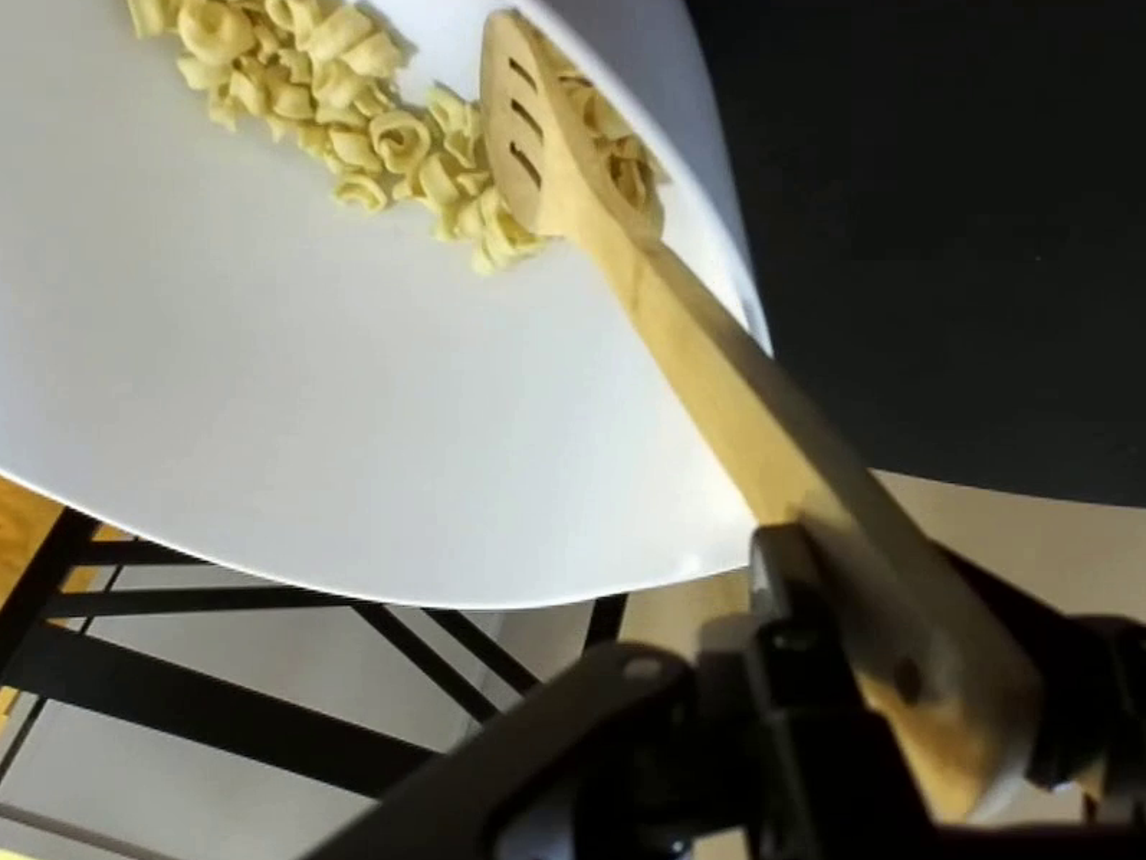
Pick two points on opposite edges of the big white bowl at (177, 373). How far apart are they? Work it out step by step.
True span ≈ 14.9 cm
Opposite edges: (109, 520), (315, 166)
Span in pixels = √((315 - 109)² + (520 - 166)²) = 410 px
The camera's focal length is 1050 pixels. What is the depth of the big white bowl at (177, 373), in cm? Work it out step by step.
Depth = focal length · true span / span in pixels = 1050 · 14.9 / 410 = 38.2 cm
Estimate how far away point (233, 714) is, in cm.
84.2
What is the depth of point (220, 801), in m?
1.885
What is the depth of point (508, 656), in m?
0.947
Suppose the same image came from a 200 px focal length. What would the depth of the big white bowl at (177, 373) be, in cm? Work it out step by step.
Depth = focal length · true span / span in pixels = 200 · 14.9 / 410 = 7.3 cm
